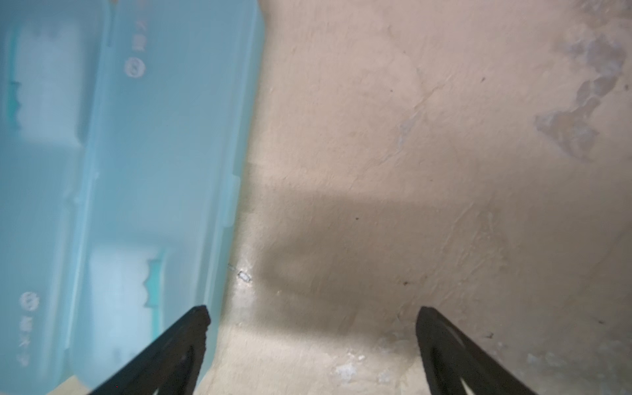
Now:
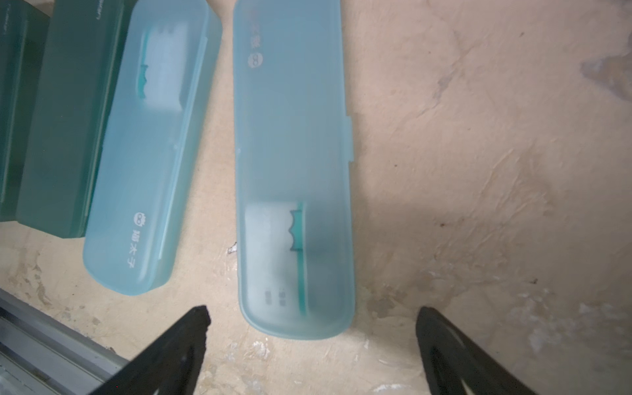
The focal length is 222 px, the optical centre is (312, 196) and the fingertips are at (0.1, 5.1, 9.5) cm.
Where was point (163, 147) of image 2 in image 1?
[57, 201]
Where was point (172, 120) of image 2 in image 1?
[69, 161]
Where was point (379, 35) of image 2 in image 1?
[336, 64]
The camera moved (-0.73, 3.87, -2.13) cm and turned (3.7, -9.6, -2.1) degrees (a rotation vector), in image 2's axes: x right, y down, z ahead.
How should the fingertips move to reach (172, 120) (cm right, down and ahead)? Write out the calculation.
Same point in image 1: (69, 161)
Lens distortion: small
Without the rotation = (69, 161) rotated by (-3.7, 9.6, 2.1) degrees = (141, 173)
Shift in y = 173 - 120 = 53 px
Pixels from centre = 173 - 196 = -23 px
Depth = (focal length * move down - pixels from centre * move ahead) / shift = (222 * 3.87 - (-23) * (-2.13)) / 53 = (859.14 - 48.99) / 53 = 810.15 / 53 = 15.3 cm
Right of the camera ~ -9.6 cm
Down from the camera ~ -4.9 cm
From the fingertips = (right, down, depth) - fingertips = (-9.6, -4.9, 15.3) - (0.1, 5.1, 9.5) = (-9.7, -10.0, 5.8) cm
Would closing now pinch that exact spot? no
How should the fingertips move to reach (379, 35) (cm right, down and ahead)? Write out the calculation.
Same point in image 1: (336, 64)
Lens distortion: small
Without the rotation = (336, 64) rotated by (-3.7, 9.6, 2.1) degrees = (378, 80)
Shift in y = 80 - 35 = 45 px
Pixels from centre = 80 - 196 = -116 px
Depth = (focal length * move down - pixels from centre * move ahead) / shift = (222 * 3.87 - (-116) * (-2.13)) / 45 = (859.14 - 247.08) / 45 = 612.06 / 45 = 13.6 cm
Right of the camera ~ 4.1 cm
Down from the camera ~ -9.2 cm
From the fingertips = (right, down, depth) - fingertips = (4.1, -9.2, 13.6) - (0.1, 5.1, 9.5) = (4.0, -14.3, 4.1) cm
Would closing now pinch that exact spot? no
